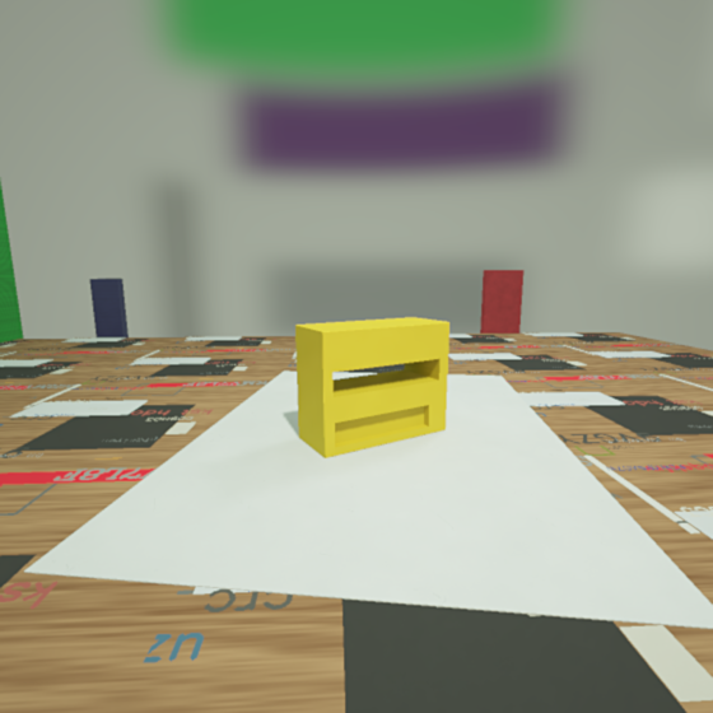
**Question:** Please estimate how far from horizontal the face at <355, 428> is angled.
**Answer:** 90 degrees

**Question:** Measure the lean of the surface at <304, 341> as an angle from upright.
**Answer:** 0 degrees

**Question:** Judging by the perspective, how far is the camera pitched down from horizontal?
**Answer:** 11 degrees

